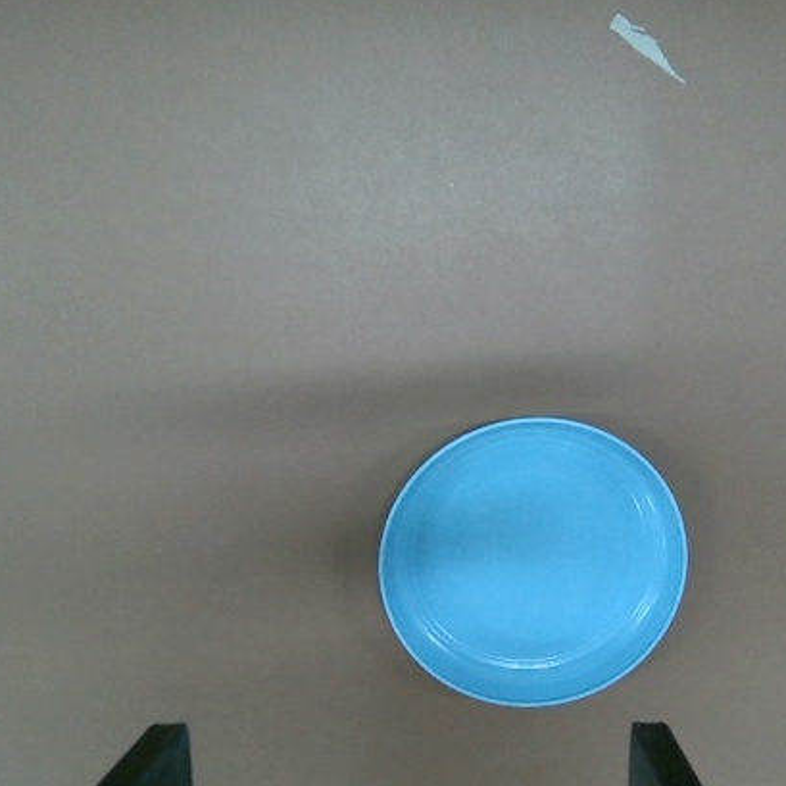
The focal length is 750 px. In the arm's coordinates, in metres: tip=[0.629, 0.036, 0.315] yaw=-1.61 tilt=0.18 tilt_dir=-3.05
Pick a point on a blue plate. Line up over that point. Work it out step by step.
Blue plate: at (537, 546)
Going straight down, the gripper lands at: (430, 423)
Error right in the picture ≈ 0.067 m
Error up in the picture ≈ -0.084 m
Picture right, in the arm's axes = (cos(yaw), sin(yaw)) = (cos(-1.61), sin(-1.61)) = (-0.039, -0.999)
Picture up, in the arm's axes = (-sin(yaw), cos(yaw)) = (0.999, -0.039)
Move = error right * picture right + error up * picture up = 0.067 * (-0.039, -0.999) + (-0.084) * (0.999, -0.039) = (-0.087, -0.064) m
New position = tip + move = (0.629, 0.036) + (-0.087, -0.064) = (0.542, -0.028) m
Distance to move = sqrt((-0.087)^2 + (-0.064)^2) = 0.108 m
Lined up before the move (within 0.02 m)? 0.108 >= 0.02, so no
